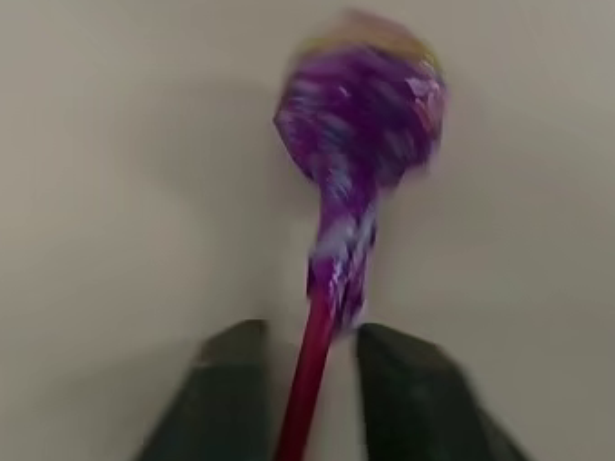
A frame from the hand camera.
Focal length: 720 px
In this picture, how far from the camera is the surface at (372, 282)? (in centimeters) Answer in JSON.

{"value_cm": 11.3}

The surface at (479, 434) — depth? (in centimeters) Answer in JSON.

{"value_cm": 7.0}

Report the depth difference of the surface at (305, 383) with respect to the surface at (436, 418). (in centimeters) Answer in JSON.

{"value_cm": 2.5}

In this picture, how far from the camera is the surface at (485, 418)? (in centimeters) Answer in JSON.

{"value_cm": 7.3}

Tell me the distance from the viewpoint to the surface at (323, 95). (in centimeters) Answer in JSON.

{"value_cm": 10.7}

